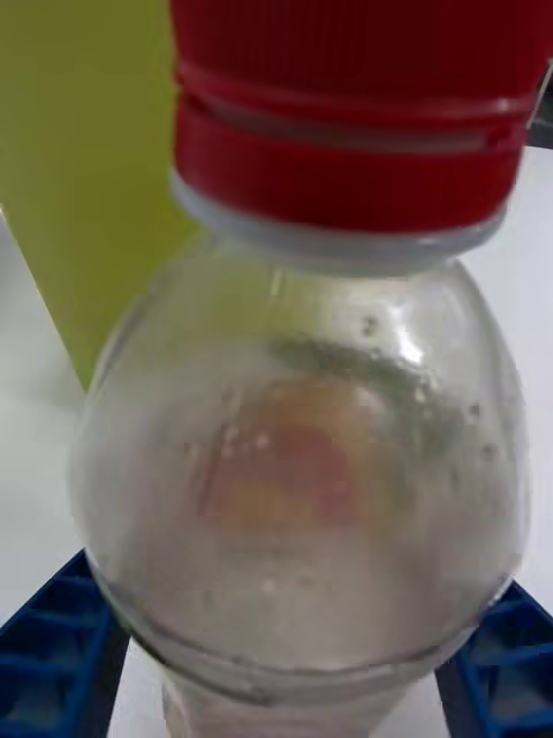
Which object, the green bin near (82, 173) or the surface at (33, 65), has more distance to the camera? The green bin near (82, 173).
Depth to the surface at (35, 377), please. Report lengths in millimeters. 282 millimeters.
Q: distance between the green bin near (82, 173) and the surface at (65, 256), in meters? 0.044 meters.
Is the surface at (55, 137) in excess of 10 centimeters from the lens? Yes.
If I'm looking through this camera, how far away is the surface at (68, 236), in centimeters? 17.6 centimeters.
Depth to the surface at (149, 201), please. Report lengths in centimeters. 15.6 centimeters.
